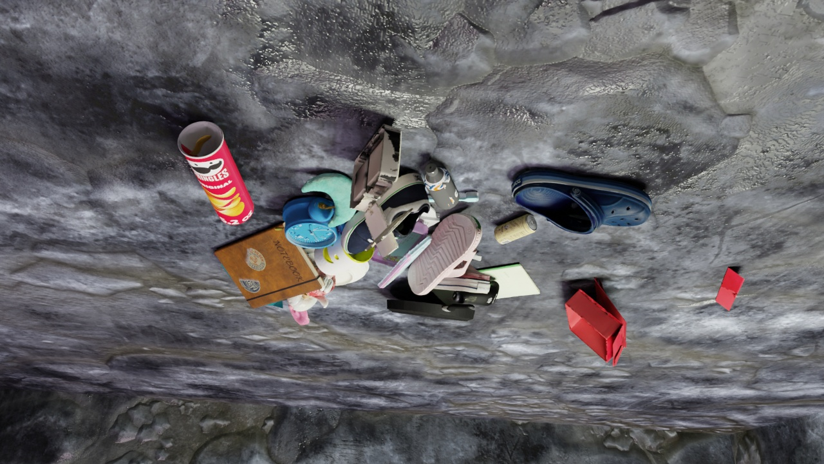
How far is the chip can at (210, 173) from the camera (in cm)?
100.7
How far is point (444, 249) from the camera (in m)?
1.166
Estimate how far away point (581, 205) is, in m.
0.989
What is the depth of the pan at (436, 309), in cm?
143.8
